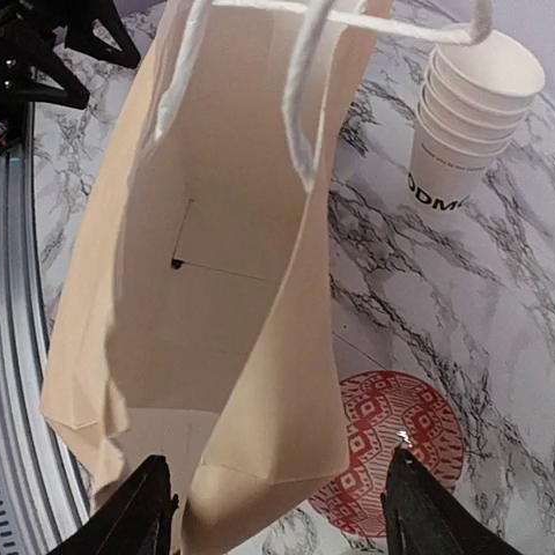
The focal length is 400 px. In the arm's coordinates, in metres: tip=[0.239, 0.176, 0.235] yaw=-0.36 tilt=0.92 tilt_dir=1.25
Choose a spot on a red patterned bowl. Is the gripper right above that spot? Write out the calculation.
Red patterned bowl: at (385, 404)
Going straight down, the gripper lands at: (279, 476)
Offset right in the picture: about 0.066 m
Offset up in the picture: about 0.040 m
Picture right, in the arm's axes = (cos(yaw), sin(yaw)) = (cos(-0.36), sin(-0.36)) = (0.936, -0.352)
Picture up, in the arm's axes = (-sin(yaw), cos(yaw)) = (0.352, 0.936)
Move = offset right * picture right + offset up * picture up = 0.066 * (0.936, -0.352) + 0.040 * (0.352, 0.936) = (0.076, 0.014) m
New position = tip + move = (0.239, 0.176) + (0.076, 0.014) = (0.315, 0.190) m
Distance to move = sqrt(0.076^2 + 0.014^2) = 0.077 m
Lined up (within 0.02 m)? 0.077 >= 0.02, so no
